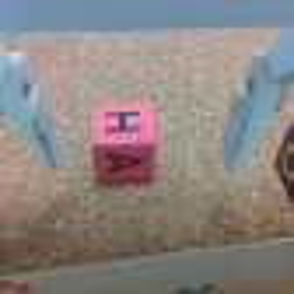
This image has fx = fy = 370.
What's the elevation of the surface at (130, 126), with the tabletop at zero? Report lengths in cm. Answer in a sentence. It's 3.7 cm up.
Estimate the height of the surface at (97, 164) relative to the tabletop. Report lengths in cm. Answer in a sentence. Its height is 1.8 cm.
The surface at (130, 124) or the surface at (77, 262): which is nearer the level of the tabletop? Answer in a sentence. It's the surface at (77, 262).
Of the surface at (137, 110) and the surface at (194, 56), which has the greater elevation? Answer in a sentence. The surface at (137, 110) is higher.
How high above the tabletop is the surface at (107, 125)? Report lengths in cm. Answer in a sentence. It's 3.7 cm up.
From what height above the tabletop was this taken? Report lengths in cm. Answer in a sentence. The camera is at 18.9 cm.
